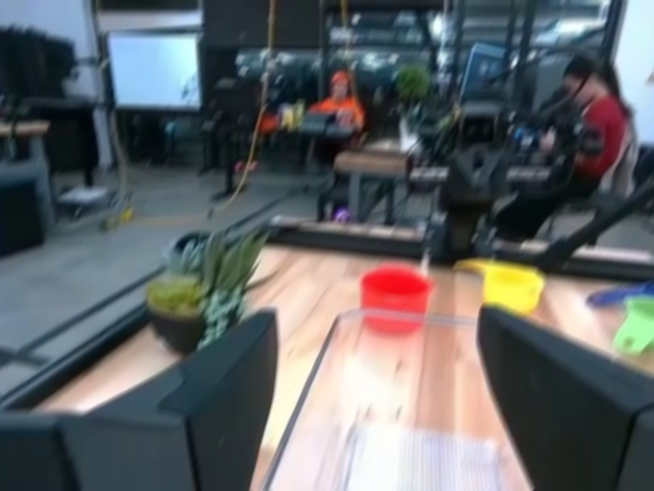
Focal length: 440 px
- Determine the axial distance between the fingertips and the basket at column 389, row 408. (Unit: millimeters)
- 226 mm
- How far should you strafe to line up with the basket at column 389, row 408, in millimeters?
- right by 36 mm
